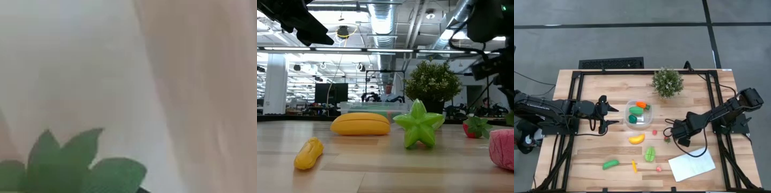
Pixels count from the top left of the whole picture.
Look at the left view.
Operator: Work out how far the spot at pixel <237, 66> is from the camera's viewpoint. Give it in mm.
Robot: Around 141 mm.
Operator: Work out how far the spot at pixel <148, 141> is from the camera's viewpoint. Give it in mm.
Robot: Around 135 mm.
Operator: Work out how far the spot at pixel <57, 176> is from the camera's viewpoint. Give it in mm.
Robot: Around 90 mm.
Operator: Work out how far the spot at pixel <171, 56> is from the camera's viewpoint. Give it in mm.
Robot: Around 131 mm.
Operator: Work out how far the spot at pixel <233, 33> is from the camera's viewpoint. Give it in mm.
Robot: Around 138 mm.
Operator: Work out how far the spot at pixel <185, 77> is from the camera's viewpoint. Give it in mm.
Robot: Around 135 mm.
